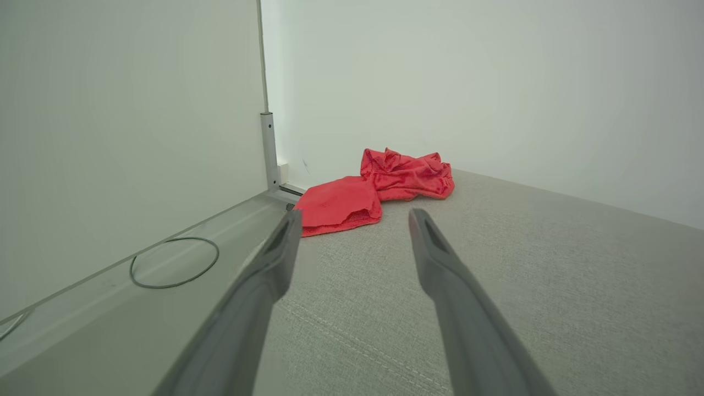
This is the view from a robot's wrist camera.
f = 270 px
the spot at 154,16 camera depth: 60.0 centimeters
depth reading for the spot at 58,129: 51.1 centimeters
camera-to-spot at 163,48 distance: 63.4 centimeters
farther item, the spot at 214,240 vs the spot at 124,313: the spot at 214,240
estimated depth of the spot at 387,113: 82.2 centimeters
